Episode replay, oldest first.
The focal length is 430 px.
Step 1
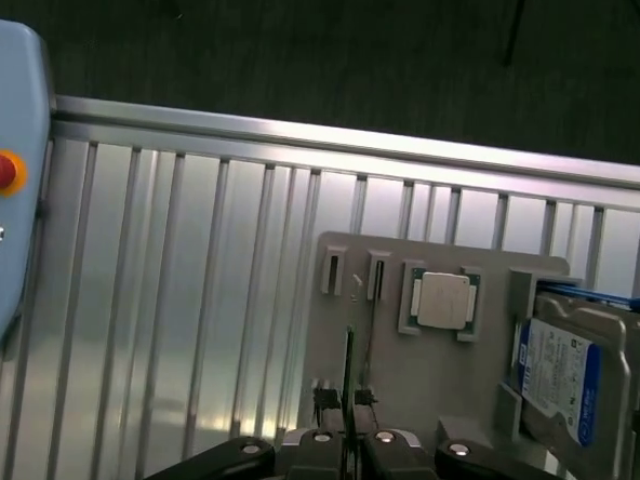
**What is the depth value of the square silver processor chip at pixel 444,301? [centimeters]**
33.4cm

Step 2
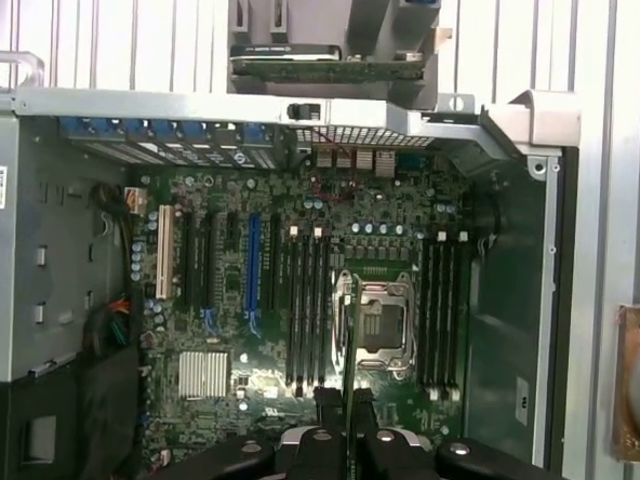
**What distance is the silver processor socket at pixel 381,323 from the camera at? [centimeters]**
40.4cm

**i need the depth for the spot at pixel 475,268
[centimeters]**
40.4cm

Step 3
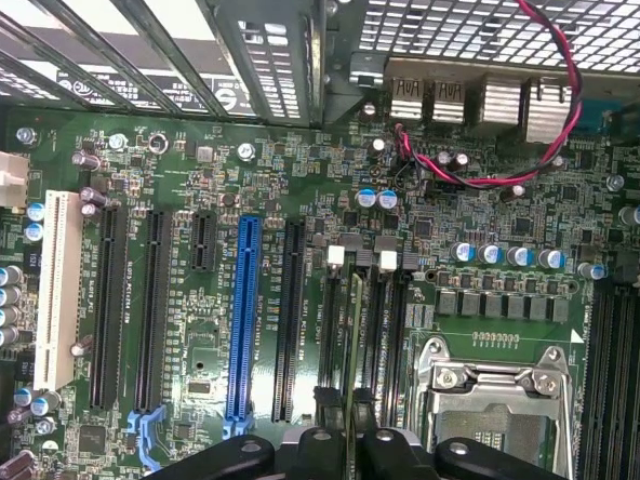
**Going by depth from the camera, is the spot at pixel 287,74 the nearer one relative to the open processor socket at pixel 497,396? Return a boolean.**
True

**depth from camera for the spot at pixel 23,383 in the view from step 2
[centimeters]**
26.6cm

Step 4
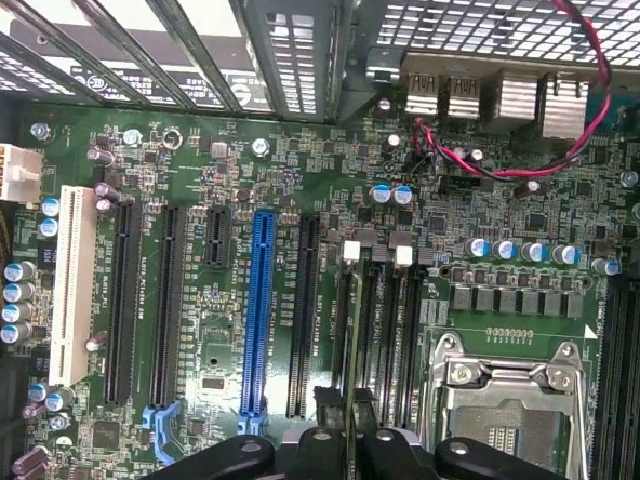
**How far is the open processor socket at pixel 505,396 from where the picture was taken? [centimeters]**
18.8cm

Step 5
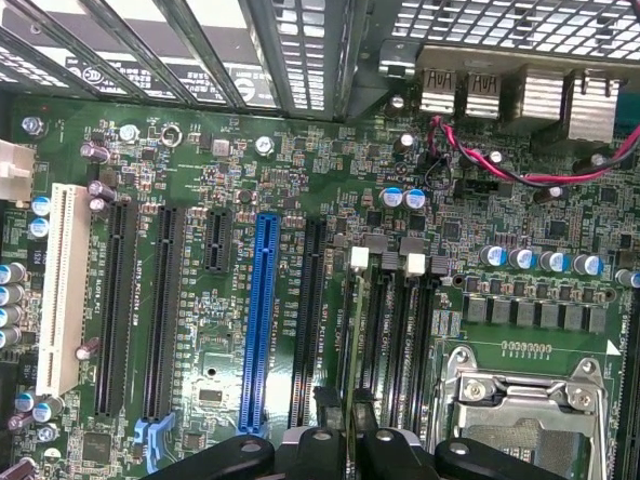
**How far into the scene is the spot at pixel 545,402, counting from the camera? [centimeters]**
17.7cm

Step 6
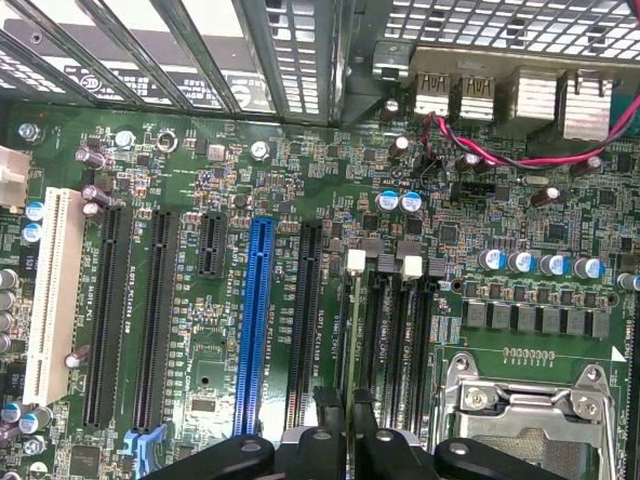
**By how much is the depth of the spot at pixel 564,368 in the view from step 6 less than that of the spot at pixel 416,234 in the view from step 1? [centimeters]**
17.9cm

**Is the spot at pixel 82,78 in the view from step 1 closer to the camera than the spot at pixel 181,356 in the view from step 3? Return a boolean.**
False

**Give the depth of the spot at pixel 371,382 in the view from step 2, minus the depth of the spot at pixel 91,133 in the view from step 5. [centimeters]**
22.2cm

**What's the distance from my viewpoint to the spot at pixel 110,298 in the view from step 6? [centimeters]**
17.7cm

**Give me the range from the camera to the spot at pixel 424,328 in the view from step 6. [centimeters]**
17.6cm

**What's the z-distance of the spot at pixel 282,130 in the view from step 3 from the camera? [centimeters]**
19.5cm

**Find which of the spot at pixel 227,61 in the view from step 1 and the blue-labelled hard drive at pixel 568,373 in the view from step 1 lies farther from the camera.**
The spot at pixel 227,61 in the view from step 1

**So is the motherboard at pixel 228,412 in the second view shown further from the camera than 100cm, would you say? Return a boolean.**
False

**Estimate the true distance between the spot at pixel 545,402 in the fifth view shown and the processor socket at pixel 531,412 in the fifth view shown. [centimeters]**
0.7cm

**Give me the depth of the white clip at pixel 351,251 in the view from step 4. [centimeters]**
17.7cm

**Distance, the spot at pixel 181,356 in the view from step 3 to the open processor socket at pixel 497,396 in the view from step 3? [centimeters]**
14.5cm

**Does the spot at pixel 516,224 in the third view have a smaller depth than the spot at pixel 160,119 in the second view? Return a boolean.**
True

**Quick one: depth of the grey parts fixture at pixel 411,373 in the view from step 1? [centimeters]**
34.6cm

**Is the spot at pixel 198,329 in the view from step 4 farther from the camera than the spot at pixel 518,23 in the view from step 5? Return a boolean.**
True

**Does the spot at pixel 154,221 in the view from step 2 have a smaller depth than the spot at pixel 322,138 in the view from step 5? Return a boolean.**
False

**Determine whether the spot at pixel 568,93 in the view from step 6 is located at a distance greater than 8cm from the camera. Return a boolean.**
True

